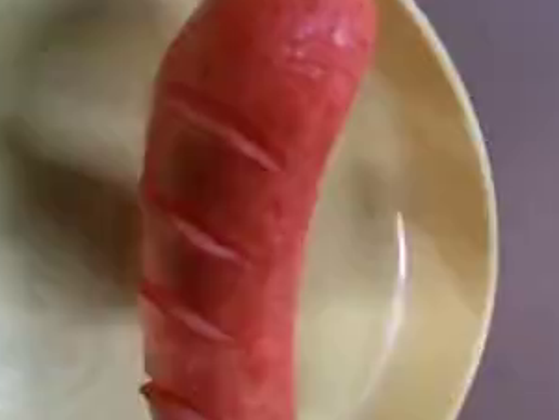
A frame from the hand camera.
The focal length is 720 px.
Estimate how far from the lens the sausages at pixel (x=244, y=216) is. No need to be exact.
=> 9 cm
Could you estimate how far point (x=117, y=64) is from the camera? No need to be exact.
=> 12 cm
which is nearer, point (x=129, y=127) or point (x=528, y=413)
=> point (x=129, y=127)
